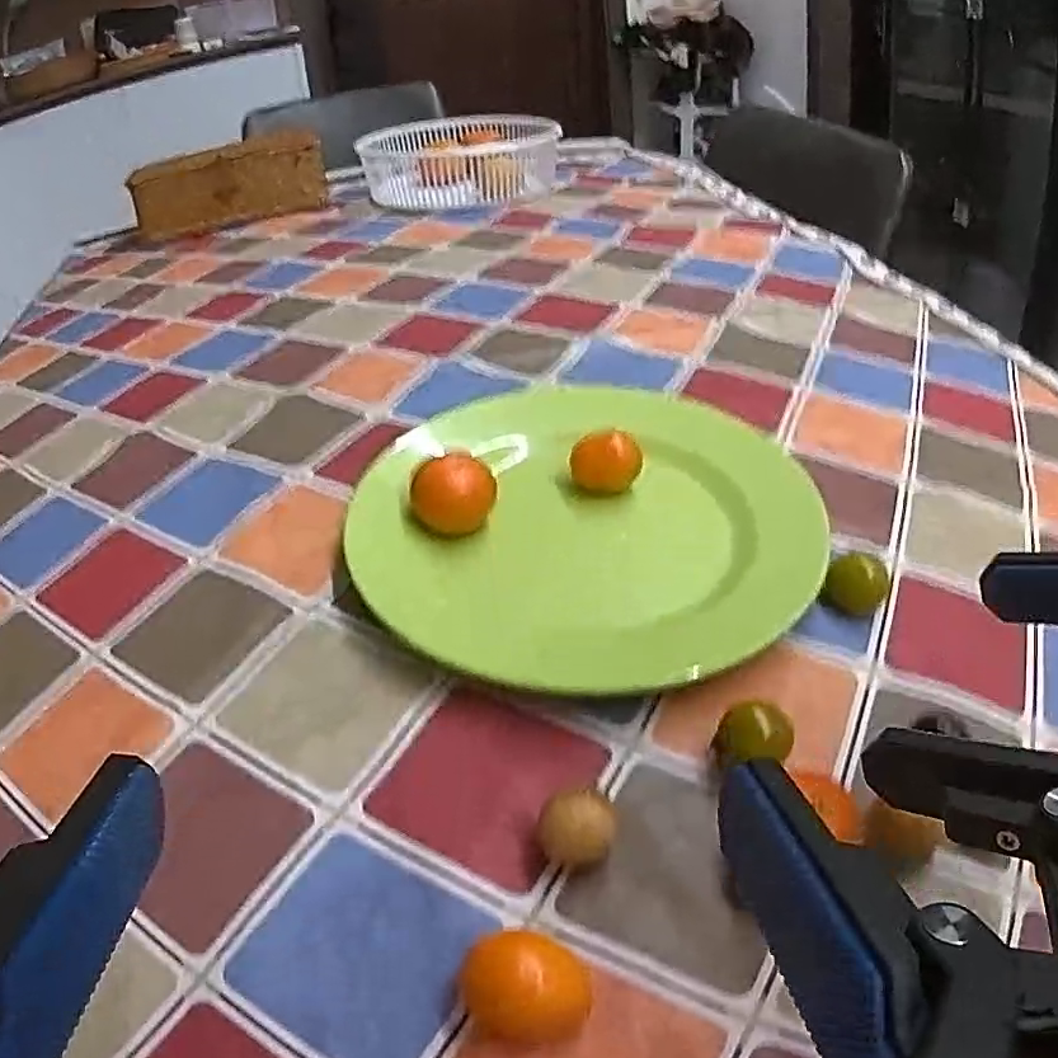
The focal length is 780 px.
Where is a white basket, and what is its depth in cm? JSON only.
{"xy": [418, 168], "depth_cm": 81.5}
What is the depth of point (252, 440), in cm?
46.7
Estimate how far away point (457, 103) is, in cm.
218.3
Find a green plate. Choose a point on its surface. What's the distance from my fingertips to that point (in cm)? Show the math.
Where the fingertips would meet: pixel (439, 756), depth ~ 13.1 cm
Green plate: pixel (664, 581), depth ~ 32.6 cm
Forward = object depth - fingertip depth = 32.6 - 13.1 = 19.5 cm
Right of the fingertips ~ 9.6 cm
Down from the fingertips ~ -2.3 cm
Straight-line distance = sqrt(forward**2 + right**2 + down**2) = sqrt(19.5**2 + 9.6**2 + (-2.3)**2) = 21.9 cm
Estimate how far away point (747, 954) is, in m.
0.201
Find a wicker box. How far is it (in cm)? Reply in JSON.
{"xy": [248, 179], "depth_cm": 89.1}
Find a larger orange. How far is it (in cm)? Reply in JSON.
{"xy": [523, 988], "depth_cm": 18.2}
